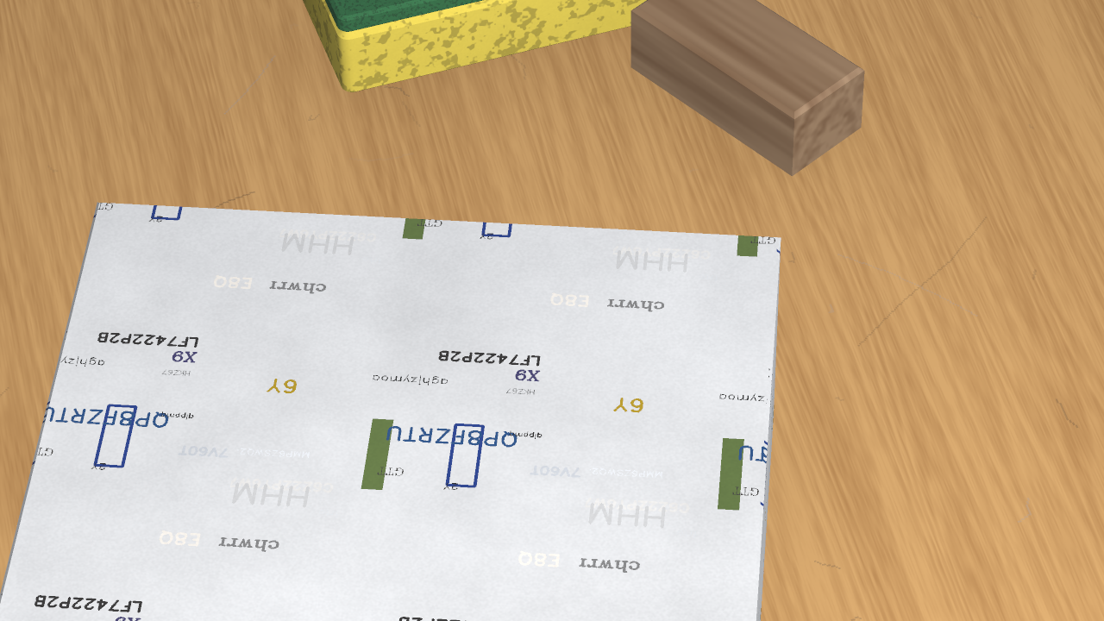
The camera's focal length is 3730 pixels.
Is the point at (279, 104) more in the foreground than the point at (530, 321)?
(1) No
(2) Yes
1
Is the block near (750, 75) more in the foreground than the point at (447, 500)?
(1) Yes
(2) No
2
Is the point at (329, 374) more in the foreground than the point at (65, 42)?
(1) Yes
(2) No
1
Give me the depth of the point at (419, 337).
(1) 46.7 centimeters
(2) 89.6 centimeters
2
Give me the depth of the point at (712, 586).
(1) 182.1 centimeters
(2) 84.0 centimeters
2
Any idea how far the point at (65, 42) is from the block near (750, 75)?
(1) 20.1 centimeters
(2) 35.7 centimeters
1
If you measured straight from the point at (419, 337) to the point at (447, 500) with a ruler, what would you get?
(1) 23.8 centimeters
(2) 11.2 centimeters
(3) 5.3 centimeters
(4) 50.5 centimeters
3
